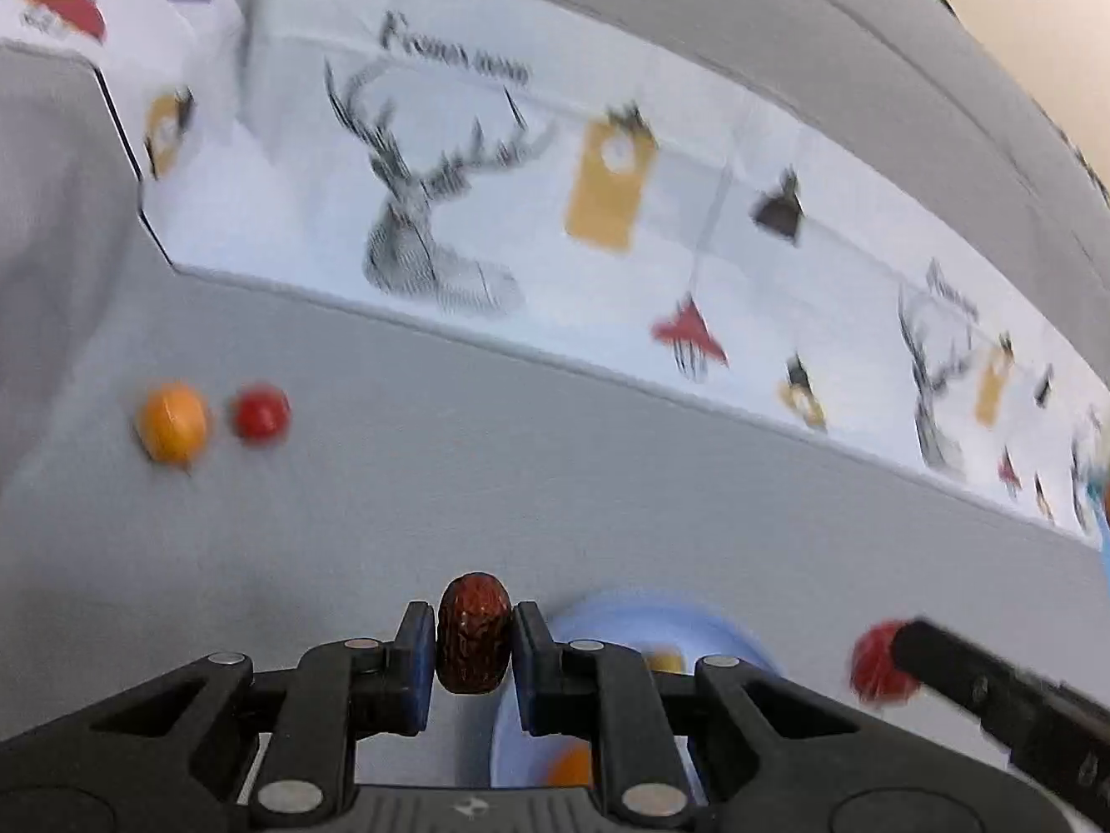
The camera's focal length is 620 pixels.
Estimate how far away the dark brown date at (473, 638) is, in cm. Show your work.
Physical span: about 3.0 cm
Edges: (473, 695), (475, 572)
Span in the image = sqrt((475 - 473)^2 + (695 - 572)^2) = 123 px
Distance from the camera = focal length * physical span / span in the image = 620 * 3.0 / 123 = 15.1 cm
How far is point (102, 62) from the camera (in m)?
0.247
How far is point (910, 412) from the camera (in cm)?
58.7
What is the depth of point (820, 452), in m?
0.503
